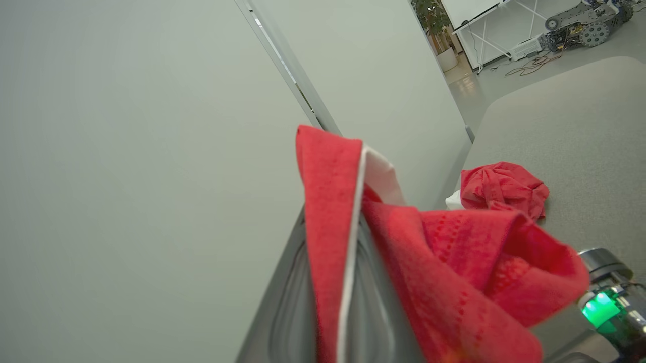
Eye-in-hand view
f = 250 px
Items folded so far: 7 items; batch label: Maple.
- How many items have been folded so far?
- 7 items
- Determine whether the red garment at (505, 186) is located at a distance greater than 200mm from the camera. Format: JSON
- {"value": true}
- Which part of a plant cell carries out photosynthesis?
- The chloroplast
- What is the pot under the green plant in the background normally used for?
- It is used to hold a plant and the soil it grows in.
- Please tell me the depth of point (589, 156) as seen from the camera. Use mm. Roughly is fine. Format: JSON
- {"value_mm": 504}
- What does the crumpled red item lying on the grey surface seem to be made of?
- Fabric
- So how far is point (74, 342) from the spot at (581, 126) (mm)? Roughly is fine. Format: JSON
- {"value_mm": 1137}
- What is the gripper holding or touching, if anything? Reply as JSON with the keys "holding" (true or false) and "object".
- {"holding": true, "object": "red cloth with a white edge"}
